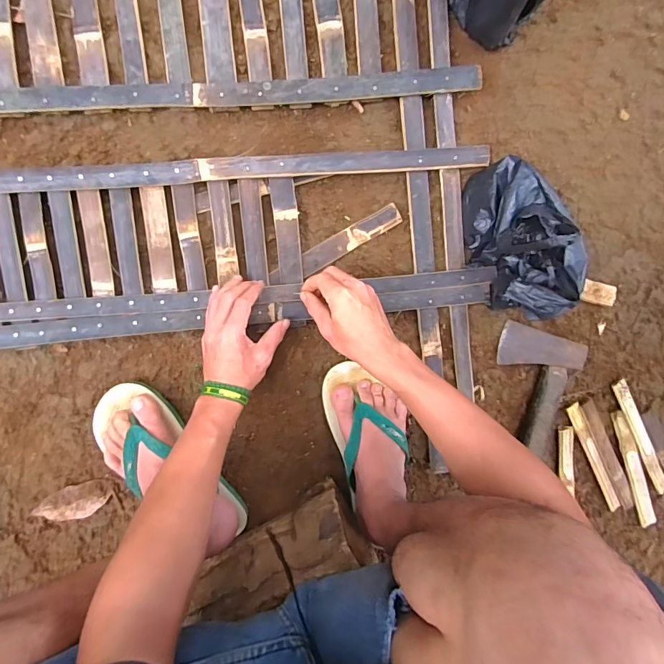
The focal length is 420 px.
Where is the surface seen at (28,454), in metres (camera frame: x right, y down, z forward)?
(-0.417, 0.168, 0.574)

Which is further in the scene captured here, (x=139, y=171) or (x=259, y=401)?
(x=259, y=401)

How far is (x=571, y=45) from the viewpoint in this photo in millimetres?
585

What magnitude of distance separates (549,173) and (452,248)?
0.593 feet

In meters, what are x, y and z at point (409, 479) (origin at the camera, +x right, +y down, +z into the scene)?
(0.118, 0.226, 0.642)

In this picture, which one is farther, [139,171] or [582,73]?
[582,73]

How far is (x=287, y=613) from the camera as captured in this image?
0.47 meters

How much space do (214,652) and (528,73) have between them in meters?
0.79

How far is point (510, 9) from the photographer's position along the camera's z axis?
49.9cm

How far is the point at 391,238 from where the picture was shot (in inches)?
23.26

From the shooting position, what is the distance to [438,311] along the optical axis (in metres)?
0.61

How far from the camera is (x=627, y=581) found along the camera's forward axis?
7.55 inches

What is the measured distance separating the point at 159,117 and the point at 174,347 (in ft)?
0.98

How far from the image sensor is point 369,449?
563 mm

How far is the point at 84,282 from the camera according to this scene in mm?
540

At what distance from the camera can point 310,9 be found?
537 mm

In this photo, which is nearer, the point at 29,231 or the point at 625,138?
the point at 29,231

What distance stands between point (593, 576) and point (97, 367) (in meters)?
0.58

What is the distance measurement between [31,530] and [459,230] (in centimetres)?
73.1

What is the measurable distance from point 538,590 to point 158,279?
20.40 inches

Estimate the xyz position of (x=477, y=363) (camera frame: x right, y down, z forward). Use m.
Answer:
(0.219, 0.047, 0.627)
